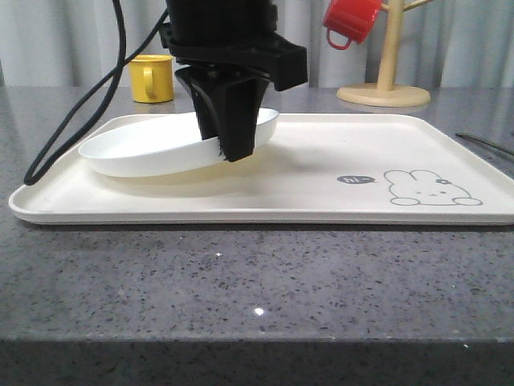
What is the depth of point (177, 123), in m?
0.450
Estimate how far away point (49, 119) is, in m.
0.795
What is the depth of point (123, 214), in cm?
26.1
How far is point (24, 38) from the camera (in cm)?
73.6
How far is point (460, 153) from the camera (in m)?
0.377
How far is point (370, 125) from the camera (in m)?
0.499
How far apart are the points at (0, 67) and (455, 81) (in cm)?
91.9
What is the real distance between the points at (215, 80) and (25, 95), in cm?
69.2
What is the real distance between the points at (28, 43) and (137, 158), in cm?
62.2
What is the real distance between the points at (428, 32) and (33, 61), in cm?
76.9
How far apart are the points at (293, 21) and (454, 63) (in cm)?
31.7
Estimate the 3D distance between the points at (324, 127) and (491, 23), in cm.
55.8
